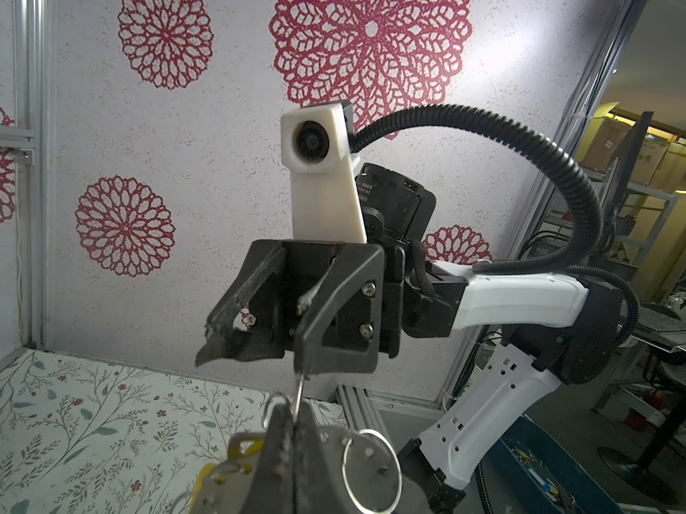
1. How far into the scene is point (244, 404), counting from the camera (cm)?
59.6
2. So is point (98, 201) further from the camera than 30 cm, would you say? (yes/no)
Yes
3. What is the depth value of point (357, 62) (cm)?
56.7
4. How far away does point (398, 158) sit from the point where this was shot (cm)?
63.8
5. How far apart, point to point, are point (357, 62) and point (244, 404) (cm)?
69.3
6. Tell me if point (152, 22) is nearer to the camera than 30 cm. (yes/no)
No
